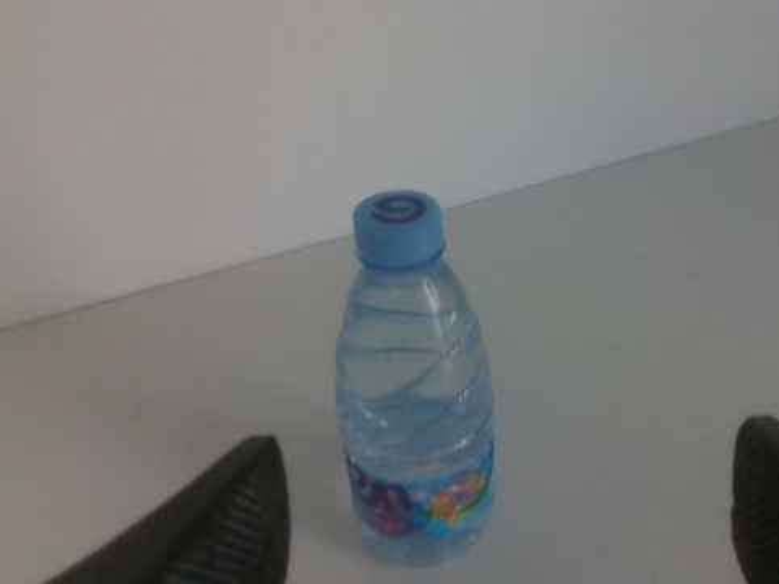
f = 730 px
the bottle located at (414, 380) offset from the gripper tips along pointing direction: 15.9 cm
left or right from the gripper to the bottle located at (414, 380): Left
